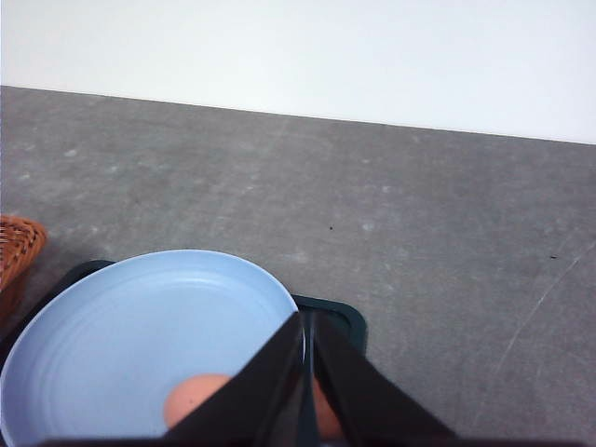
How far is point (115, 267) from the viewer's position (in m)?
0.35

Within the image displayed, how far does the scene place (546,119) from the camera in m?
0.63

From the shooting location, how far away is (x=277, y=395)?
7.7 centimetres

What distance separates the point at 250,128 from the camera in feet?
2.14

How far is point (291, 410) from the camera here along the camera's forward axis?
0.09 meters

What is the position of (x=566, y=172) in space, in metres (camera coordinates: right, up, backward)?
(0.349, 0.067, -0.567)

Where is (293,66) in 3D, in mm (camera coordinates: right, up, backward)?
(-19, 240, -649)

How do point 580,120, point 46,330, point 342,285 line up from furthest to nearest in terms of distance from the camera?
point 580,120
point 342,285
point 46,330

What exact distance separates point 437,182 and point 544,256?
0.521 feet

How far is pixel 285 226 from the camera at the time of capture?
45.6 centimetres

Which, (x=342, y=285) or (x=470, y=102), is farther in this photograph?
(x=470, y=102)

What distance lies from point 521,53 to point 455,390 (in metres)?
0.49

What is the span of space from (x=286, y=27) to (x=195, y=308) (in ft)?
1.48

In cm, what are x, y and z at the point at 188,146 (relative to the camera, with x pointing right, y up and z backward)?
(-16.6, 10.7, -59.7)

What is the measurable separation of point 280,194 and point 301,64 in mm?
249

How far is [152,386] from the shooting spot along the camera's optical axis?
0.967 ft

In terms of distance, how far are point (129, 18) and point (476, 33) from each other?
51.0cm

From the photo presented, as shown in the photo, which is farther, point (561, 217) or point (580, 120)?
point (580, 120)

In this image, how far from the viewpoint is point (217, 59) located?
66.3cm

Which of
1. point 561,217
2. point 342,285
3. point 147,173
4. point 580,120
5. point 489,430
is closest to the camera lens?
point 489,430

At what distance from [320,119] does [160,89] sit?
27.5cm

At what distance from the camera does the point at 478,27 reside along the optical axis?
573mm
